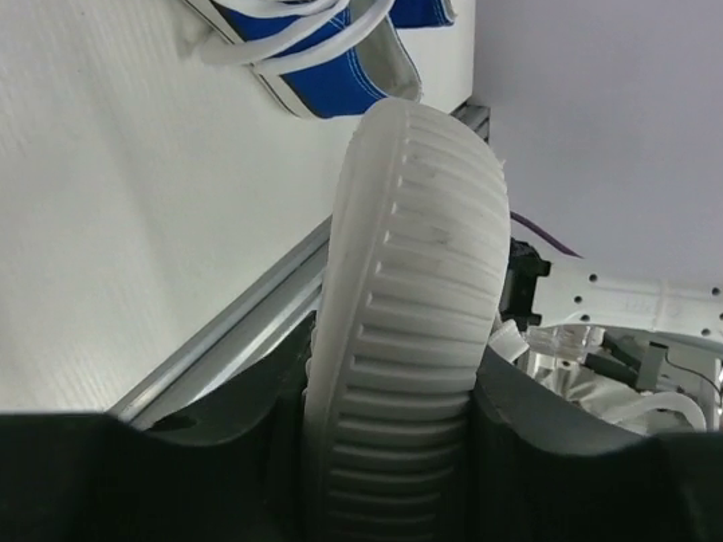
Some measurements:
est. distance the black-and-white sneaker at [408, 325] to the point at [492, 40]: 26 inches.
extra depth of the point at [290, 314] over the point at [411, 112]: 12 inches.
the black-and-white sneaker at [408, 325] range from camera: 3 inches.
sensor-to-point at [348, 46] distance: 11 inches.
distance between the point at [433, 161] and the point at [290, 314]: 13 inches.
farther from viewpoint the point at [433, 161] vs the point at [167, 434]: The point at [433, 161].
the point at [492, 40] camera range: 26 inches.
